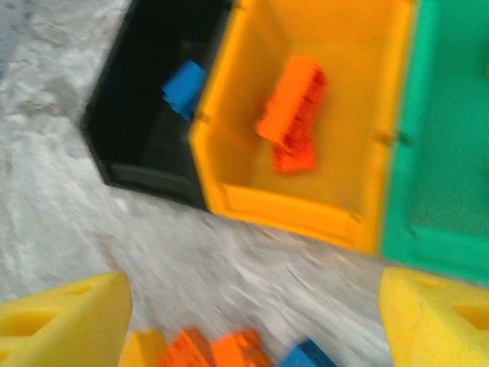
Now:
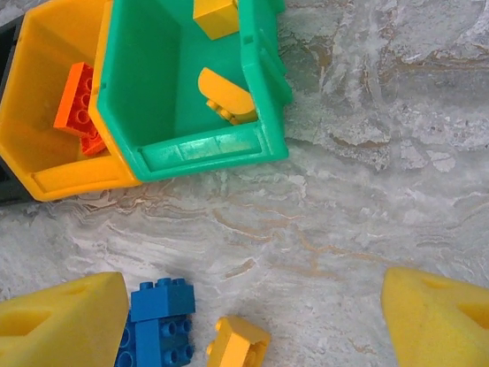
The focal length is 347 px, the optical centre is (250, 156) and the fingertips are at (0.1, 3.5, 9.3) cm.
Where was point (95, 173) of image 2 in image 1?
[313, 220]
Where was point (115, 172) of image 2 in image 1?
[350, 234]
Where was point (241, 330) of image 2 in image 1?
out of view
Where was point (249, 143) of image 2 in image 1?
out of view
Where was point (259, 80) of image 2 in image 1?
out of view
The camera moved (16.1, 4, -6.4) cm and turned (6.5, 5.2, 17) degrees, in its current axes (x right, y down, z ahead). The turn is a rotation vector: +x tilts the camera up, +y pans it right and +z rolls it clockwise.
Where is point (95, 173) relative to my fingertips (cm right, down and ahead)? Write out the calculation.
In image 1: (313, 220)
Lens distortion: small
Corrected for the turn = (313, 220) rotated by (-6.5, -5.2, -17) degrees = (304, 243)
Shift in x = 304 − 95 = 209 px
Pixels from centre = 304 − 250 = 54 px
Depth = (focal length × move right − pixels from centre × move ahead) ÷ shift = (347 × 16.1 − 54 × (-6.4)) ÷ 209 = (5586.7 − (-345.6)) ÷ 209 = 5932.3 ÷ 209 = 28.4 cm
Right of the camera ≈ -12.8 cm
Down from the camera ≈ 1.5 cm
Offset = (right, down, depth) − fingertips = (-12.8, 1.5, 28.4) − (0.1, 3.5, 9.3) = (-12.9, -2.0, 19.1) cm
Is that point where the fingertips would close? no
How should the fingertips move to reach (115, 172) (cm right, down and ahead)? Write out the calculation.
In image 1: (350, 234)
Lens distortion: small
Corrected for the turn = (350, 234) rotated by (-6.5, -5.2, -17) degrees = (343, 245)
Shift in x = 343 − 115 = 228 px
Pixels from centre = 343 − 250 = 93 px
Depth = (focal length × move right − pixels from centre × move ahead) ÷ shift = (347 × 16.1 − 93 × (-6.4)) ÷ 228 = (5586.7 − (-595.2)) ÷ 228 = 6181.9 ÷ 228 = 27.1 cm
Right of the camera = (x − centre x) × depth ÷ focal length = (115 − 250) × 27.1 ÷ 347 = -10.5 cm
Down from the camera = (y − centre y) × depth ÷ focal length = (172 − 156) × 27.1 ÷ 347 = 1.2 cm
Offset = (right, down, depth) − fingertips = (-10.5, 1.2, 27.1) − (0.1, 3.5, 9.3) = (-10.6, -2.3, 17.8) cm
Is that point where the fingertips would close? no
